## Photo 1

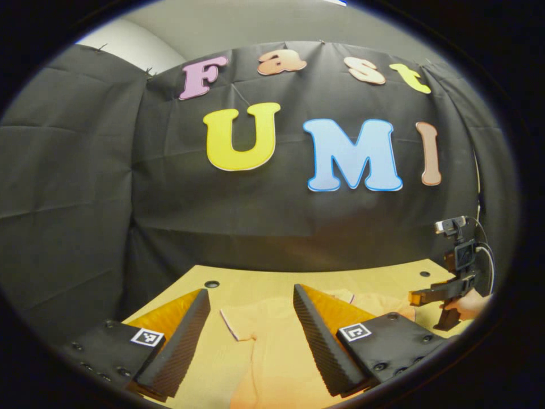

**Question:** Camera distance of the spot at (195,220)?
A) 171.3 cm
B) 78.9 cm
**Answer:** B

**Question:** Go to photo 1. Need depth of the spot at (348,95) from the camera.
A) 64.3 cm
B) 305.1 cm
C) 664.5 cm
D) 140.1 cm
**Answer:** A

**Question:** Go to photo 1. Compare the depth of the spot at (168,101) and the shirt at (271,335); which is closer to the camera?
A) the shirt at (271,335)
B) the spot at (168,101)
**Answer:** A

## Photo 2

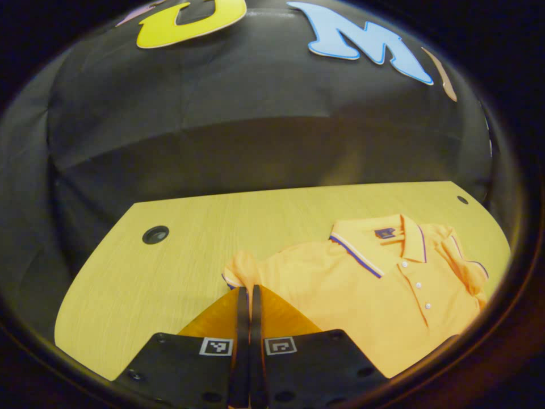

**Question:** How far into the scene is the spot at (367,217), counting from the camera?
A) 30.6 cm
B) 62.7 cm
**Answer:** A

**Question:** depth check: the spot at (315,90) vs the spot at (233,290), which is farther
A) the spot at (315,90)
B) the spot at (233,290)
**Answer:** A

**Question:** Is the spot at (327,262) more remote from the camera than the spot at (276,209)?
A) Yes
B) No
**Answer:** B

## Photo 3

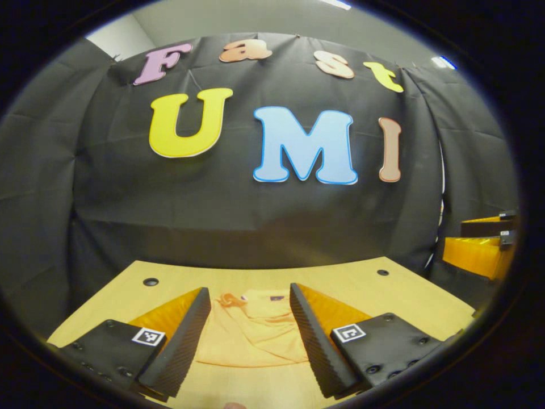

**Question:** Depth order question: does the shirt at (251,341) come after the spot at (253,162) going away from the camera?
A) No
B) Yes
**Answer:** A

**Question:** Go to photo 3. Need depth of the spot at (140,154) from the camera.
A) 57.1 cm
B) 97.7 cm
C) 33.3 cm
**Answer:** A

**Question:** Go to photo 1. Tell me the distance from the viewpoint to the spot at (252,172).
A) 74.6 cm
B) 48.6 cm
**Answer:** A

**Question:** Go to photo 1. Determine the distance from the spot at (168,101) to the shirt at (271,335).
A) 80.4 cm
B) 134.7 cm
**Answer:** B

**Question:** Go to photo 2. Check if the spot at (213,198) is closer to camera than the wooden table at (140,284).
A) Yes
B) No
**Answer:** B

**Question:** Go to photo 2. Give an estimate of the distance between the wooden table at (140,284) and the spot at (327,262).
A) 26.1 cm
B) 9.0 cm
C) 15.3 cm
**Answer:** A

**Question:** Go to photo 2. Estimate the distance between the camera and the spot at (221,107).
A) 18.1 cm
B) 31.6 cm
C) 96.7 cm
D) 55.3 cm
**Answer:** B

